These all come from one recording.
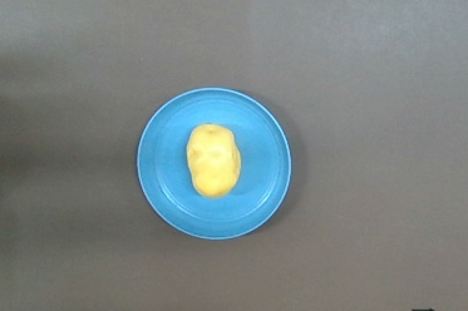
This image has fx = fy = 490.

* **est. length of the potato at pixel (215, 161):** 8.9cm
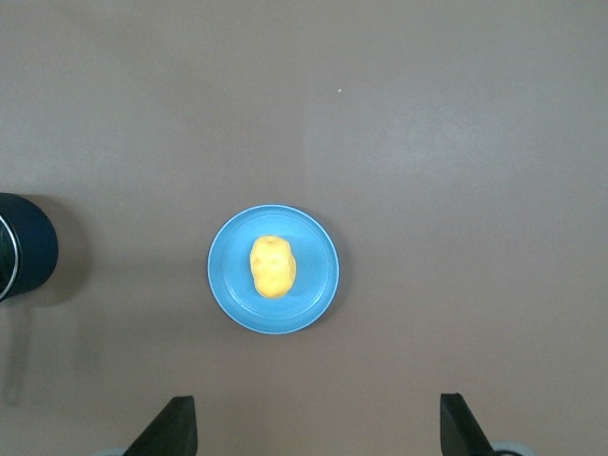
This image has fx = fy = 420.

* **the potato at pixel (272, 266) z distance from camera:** 58.0cm
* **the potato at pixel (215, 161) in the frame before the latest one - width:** 6.3cm
